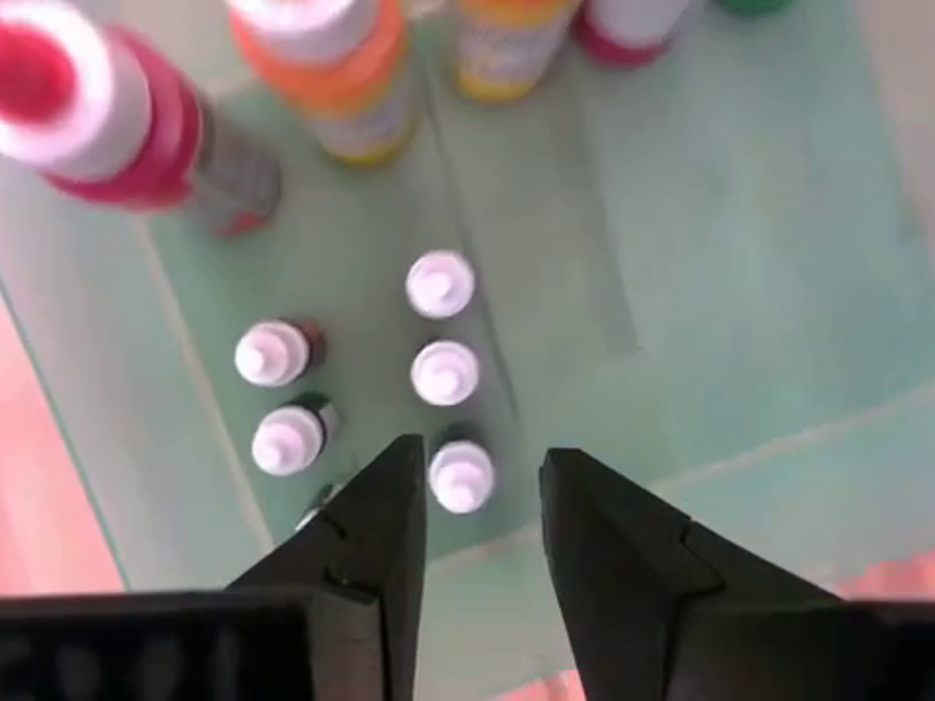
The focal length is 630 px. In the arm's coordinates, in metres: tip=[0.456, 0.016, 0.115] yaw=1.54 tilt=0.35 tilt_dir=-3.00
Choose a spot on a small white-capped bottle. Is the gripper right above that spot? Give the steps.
Small white-capped bottle: pixel (443, 367)
Where the gripper would land: (485, 414)
Offset right in the picture ≈ -0.012 m
Offset up in the picture ≈ 0.017 m
Picture right, in the arm's axes = (cos(yaw), sin(yaw)) = (cos(1.54), sin(1.54)) = (0.031, 1.000)
Picture up, in the arm's axes = (-sin(yaw), cos(yaw)) = (-1.000, 0.031)
Move = offset right · picture right + offset up · picture up = -0.012 · (0.031, 1.000) + 0.017 · (-1.000, 0.031) = (-0.017, -0.011) m
New position = tip + move = (0.456, 0.016) + (-0.017, -0.011) = (0.439, 0.005) m
Distance to move = √((-0.017)² + (-0.011)²) = 0.02025 m
Lined up (within 0.02 m)? 0.02025 ≥ 0.02, so no
